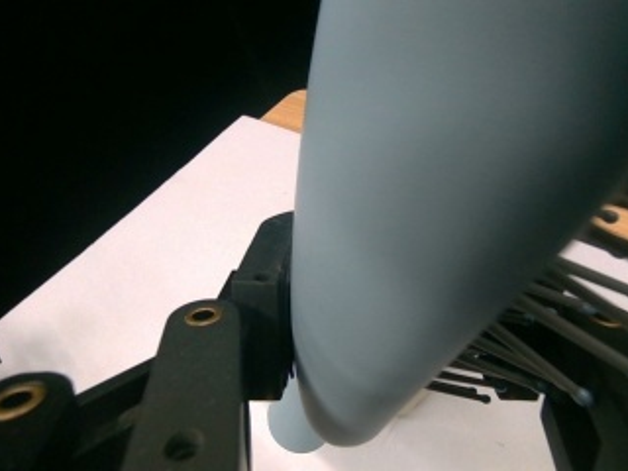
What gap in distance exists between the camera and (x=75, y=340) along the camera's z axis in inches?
16.36

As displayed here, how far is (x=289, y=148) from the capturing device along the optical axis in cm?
51.0

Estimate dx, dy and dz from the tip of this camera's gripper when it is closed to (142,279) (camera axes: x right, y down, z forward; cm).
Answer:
(-18.8, 3.8, 33.0)

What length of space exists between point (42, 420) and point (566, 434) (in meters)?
0.075

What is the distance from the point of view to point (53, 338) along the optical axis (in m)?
0.427

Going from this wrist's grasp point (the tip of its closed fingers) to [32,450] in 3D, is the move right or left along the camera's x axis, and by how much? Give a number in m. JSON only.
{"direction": "left", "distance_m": 0.050}

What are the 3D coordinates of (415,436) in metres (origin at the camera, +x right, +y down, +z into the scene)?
(0.065, 0.129, 0.269)

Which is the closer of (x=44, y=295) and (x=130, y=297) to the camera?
(x=130, y=297)

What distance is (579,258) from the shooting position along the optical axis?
309mm

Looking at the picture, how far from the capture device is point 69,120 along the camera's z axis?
971 mm

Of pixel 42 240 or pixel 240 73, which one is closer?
pixel 42 240

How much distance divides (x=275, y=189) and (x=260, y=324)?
0.395m

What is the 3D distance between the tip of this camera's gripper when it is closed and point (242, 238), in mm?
335

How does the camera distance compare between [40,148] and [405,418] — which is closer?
[405,418]

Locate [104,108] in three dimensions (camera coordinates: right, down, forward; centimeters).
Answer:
(-48.0, -29.3, 102.0)

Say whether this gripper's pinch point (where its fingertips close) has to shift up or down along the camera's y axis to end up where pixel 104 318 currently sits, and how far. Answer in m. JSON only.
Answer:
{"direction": "down", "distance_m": 0.073}

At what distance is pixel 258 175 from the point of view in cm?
49.3

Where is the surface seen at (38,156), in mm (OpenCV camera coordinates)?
(-582, -169, 946)

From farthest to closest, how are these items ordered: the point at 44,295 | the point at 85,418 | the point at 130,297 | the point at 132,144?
the point at 132,144
the point at 44,295
the point at 130,297
the point at 85,418

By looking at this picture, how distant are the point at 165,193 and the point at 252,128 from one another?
13.6 centimetres

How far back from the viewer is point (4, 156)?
90.2 cm

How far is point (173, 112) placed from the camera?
3.800 feet

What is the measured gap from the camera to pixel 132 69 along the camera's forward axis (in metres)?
1.042

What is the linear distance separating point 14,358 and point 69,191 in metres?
0.682

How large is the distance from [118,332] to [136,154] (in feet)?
2.646

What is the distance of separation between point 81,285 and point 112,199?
2.287 ft

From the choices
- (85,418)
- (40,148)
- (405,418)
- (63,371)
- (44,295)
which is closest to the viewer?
(85,418)
